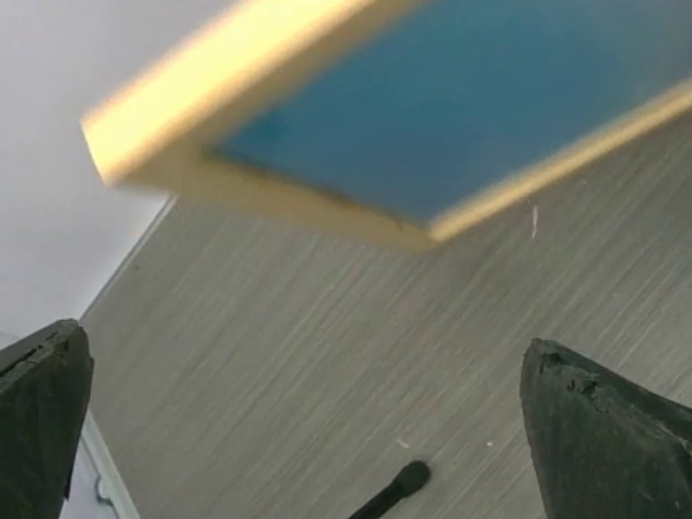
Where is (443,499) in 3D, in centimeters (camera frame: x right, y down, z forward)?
(6.7, 16.6, 50.2)

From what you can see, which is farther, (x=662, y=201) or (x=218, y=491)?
(x=218, y=491)

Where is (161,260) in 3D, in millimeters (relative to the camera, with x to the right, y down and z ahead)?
(-191, 1, 740)

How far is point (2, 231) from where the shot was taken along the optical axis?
70.0cm

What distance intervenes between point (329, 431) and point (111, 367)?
0.285m

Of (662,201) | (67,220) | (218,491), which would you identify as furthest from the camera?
(67,220)

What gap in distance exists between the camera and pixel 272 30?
0.670ft

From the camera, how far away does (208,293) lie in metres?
0.688

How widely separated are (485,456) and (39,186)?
0.485 metres

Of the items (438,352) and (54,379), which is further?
(438,352)

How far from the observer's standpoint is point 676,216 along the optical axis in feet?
1.540

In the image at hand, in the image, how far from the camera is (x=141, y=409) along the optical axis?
0.695 meters

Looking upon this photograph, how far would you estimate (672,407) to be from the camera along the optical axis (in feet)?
0.341

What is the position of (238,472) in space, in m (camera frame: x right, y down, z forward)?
(-0.091, 0.180, 0.607)

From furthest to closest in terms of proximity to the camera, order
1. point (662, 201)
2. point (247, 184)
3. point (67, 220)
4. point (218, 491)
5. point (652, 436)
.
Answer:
point (67, 220), point (218, 491), point (662, 201), point (247, 184), point (652, 436)

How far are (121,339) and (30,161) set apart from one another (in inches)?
7.85

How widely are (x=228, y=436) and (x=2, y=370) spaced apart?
1.745 feet

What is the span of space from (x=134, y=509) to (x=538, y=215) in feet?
1.470

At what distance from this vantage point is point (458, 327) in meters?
0.534

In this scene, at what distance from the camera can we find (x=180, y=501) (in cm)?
63.5

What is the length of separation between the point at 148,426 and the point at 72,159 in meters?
0.268

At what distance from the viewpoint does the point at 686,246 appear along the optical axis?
18.14 inches

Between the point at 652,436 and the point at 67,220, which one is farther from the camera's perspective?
the point at 67,220
